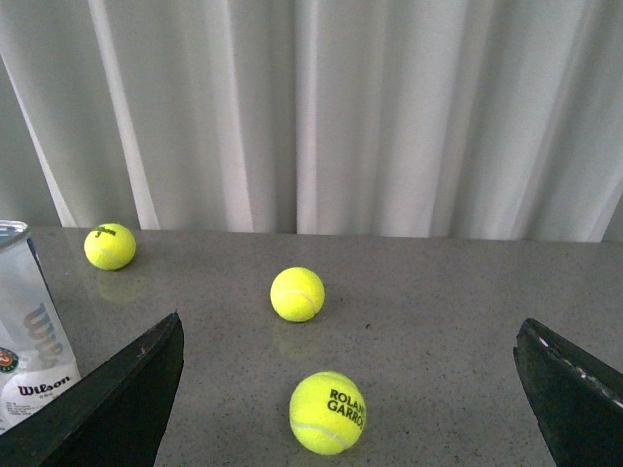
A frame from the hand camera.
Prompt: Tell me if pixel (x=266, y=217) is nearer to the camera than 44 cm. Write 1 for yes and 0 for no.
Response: 0

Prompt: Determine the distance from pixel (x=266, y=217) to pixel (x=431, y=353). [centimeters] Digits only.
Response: 36.9

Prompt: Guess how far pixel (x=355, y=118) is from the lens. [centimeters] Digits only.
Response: 61.3

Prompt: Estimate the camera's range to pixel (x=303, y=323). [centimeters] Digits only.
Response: 49.8

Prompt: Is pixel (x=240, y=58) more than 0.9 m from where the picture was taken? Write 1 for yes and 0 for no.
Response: 0

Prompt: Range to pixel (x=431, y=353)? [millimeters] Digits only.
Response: 458

